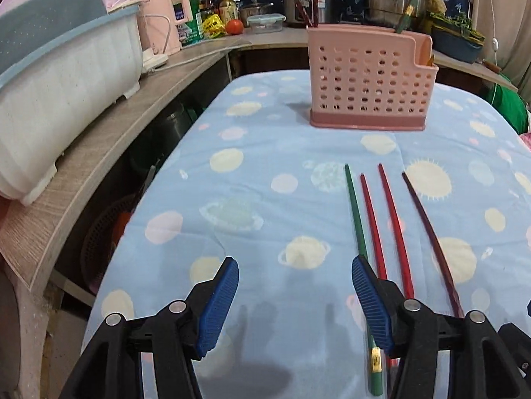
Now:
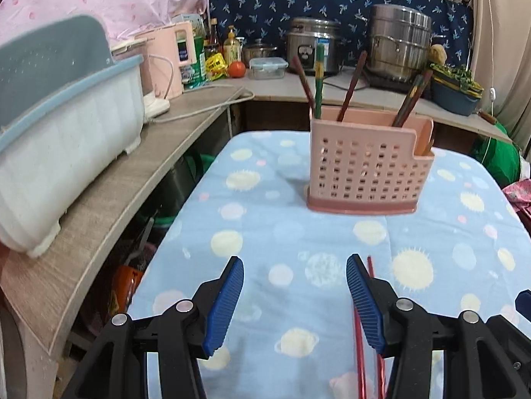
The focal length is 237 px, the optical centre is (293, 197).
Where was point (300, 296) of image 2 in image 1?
[306, 202]
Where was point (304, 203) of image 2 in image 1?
[307, 122]
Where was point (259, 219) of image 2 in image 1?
[261, 137]
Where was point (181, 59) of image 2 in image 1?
[177, 18]
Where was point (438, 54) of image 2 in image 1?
[437, 4]
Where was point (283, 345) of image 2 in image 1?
[288, 255]
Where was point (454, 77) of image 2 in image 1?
[454, 24]
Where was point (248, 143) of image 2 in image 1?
[248, 82]
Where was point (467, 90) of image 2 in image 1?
[468, 36]
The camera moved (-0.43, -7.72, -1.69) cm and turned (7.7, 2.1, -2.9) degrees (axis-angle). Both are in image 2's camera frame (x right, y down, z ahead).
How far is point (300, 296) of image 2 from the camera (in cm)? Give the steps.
In image 1: (306, 202)
Lens distortion: too large to triangulate
Depth by eye ≈ 26.0 cm
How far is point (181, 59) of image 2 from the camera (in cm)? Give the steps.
In image 1: (177, 18)
Lens distortion: too large to triangulate
Depth by eye ≈ 61.8 cm
